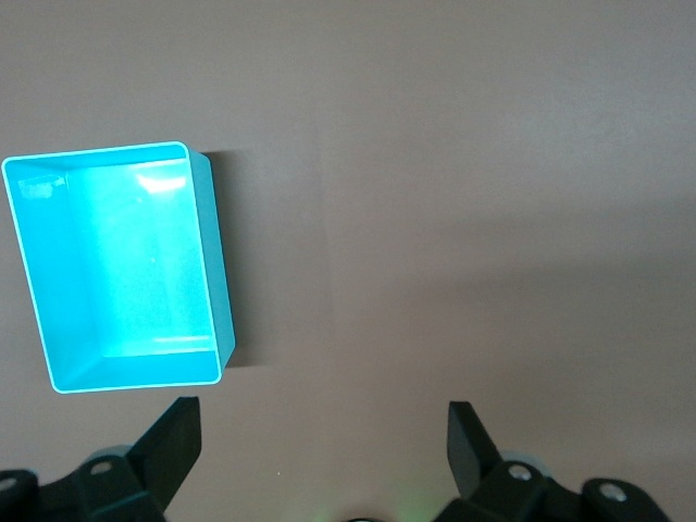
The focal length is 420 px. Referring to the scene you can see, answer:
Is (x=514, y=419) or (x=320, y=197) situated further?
(x=514, y=419)

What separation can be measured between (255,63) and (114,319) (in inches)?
17.68

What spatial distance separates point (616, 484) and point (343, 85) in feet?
1.934

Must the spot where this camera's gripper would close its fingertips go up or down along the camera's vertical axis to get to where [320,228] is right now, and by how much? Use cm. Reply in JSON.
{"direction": "up", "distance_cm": 11.7}

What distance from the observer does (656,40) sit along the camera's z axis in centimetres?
57.7

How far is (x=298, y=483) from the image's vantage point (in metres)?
0.713

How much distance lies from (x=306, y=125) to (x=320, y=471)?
55.8 centimetres

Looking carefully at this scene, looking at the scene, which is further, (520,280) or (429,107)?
(520,280)

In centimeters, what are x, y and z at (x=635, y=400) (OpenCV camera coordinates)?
(45.8, 21.8, 67.2)

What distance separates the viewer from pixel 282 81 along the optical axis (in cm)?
59.6

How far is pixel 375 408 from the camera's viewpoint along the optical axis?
68.4 centimetres

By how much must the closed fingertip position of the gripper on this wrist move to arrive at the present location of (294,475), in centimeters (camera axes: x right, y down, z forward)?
(-8.7, 29.4, 54.6)

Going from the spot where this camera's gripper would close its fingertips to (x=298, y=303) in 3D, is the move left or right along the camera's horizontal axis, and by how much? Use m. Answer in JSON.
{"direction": "left", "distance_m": 0.072}

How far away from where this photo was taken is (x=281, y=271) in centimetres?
64.6

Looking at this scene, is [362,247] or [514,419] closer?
[362,247]

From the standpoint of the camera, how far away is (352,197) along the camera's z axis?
2.047 feet

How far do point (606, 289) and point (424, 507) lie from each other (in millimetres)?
467

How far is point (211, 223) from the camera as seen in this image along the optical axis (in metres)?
0.603

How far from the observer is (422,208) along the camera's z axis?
625mm

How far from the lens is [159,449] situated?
0.390 ft

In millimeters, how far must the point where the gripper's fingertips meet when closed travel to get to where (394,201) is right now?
491

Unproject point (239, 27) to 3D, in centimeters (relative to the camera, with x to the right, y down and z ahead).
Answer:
(-15.6, -33.3, 58.4)

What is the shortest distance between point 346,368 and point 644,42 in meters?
0.633

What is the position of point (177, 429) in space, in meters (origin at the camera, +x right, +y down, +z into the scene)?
(-0.055, 0.051, 0.132)

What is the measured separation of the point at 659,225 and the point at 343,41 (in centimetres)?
53.5
